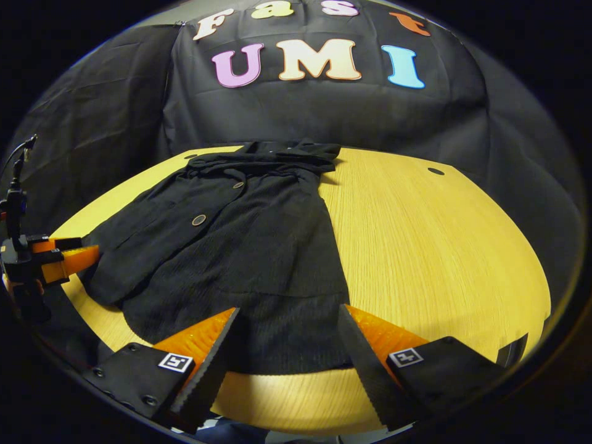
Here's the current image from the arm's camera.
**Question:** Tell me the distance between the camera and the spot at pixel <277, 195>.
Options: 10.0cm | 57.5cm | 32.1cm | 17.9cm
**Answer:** 32.1cm

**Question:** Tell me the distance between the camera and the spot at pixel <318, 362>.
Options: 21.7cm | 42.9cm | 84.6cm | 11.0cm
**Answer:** 11.0cm

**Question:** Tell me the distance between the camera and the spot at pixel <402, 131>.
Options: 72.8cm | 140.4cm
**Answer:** 72.8cm

